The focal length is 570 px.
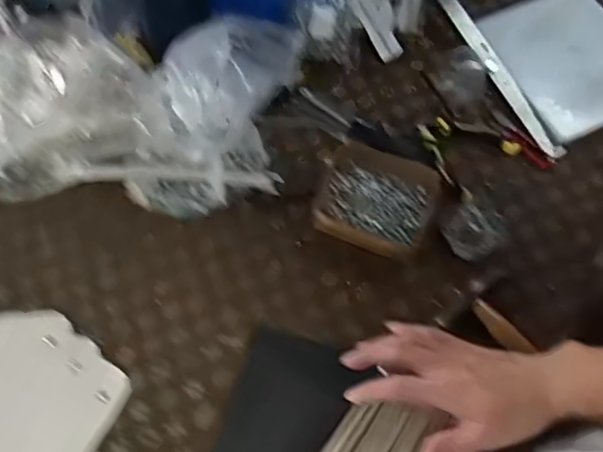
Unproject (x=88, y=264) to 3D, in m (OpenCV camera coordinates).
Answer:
(-0.274, 0.049, 0.721)

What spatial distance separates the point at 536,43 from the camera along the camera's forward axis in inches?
33.15

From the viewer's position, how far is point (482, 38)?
842mm

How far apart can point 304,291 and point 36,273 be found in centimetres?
34.2

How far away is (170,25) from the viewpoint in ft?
2.505

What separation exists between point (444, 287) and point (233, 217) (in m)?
0.283

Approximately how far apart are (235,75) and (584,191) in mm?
483

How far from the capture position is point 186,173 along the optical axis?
0.741 meters

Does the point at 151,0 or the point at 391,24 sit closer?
the point at 151,0

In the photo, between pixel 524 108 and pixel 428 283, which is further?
pixel 524 108

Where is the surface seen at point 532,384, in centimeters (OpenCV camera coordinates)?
(18.6, 12.8, 46.2)

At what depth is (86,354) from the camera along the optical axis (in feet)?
2.148

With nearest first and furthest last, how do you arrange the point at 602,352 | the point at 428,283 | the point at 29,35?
the point at 602,352 < the point at 428,283 < the point at 29,35

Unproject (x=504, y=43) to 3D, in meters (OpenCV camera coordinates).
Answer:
(0.297, -0.267, 0.837)

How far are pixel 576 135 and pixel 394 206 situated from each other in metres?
0.278

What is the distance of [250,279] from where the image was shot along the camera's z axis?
0.709 m

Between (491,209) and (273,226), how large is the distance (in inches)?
11.01

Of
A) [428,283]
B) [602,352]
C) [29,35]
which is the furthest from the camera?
[29,35]

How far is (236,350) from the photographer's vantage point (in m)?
0.661

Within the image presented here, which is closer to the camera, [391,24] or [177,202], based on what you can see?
[177,202]

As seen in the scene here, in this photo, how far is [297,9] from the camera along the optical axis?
2.572 feet

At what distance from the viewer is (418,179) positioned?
0.741 metres

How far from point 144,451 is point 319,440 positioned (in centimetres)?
19.5
